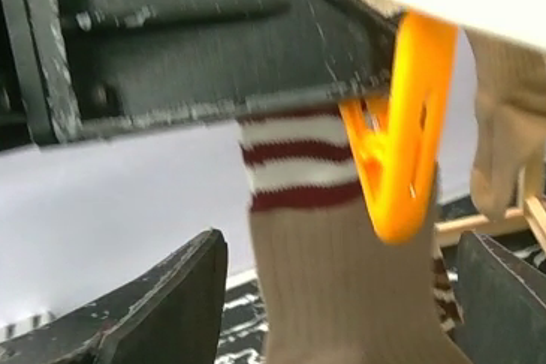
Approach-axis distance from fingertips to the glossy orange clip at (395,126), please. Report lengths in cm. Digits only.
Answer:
1.0
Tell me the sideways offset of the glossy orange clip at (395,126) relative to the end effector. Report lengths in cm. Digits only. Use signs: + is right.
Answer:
+1.3
